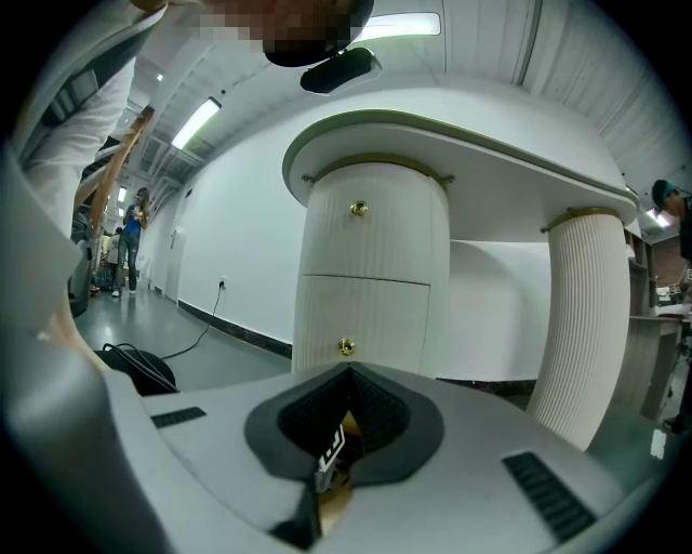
Estimate the camera's range to pixel (387, 203).
[A] 0.03 metres [B] 0.26 metres [C] 0.06 metres [D] 0.12 metres
B
Estimate the camera's range to the white cabinet @ (372, 271).
[A] 0.72 metres [B] 0.43 metres [C] 0.25 metres
C
Estimate the camera's range to pixel (412, 141).
[A] 1.00 metres [B] 0.23 metres [C] 2.09 metres [D] 0.47 metres
B
Estimate the camera's range to pixel (270, 286).
[A] 0.97 metres [B] 0.67 metres
A
Estimate the camera's range to pixel (354, 180).
[A] 0.15 metres [B] 0.27 metres [C] 0.49 metres
B
Estimate the camera's range to pixel (470, 175).
[A] 0.44 metres [B] 0.27 metres
B
Give the depth of pixel (487, 181) relative to the camera.
[A] 0.18 metres [B] 0.26 metres [C] 0.38 metres [D] 0.54 metres
B
